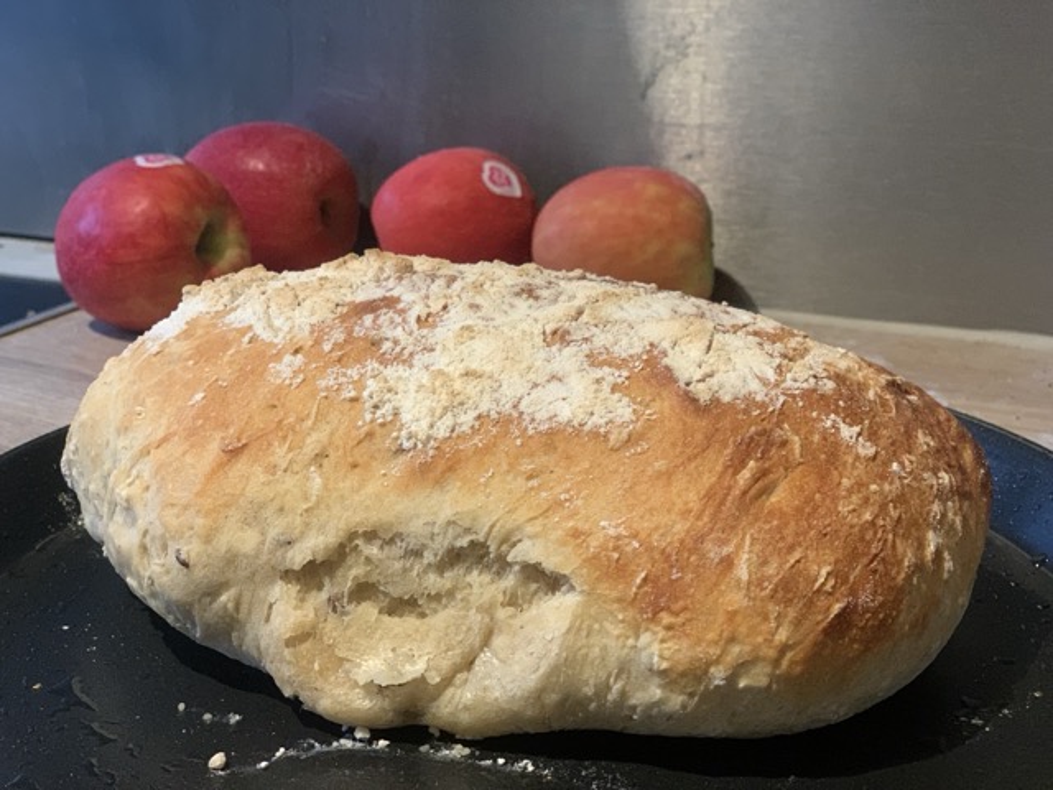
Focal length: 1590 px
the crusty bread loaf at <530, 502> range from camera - 14.9 inches
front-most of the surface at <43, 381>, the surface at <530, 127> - the surface at <43, 381>
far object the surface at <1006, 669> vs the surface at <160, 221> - the surface at <160, 221>
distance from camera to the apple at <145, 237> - 24.4 inches
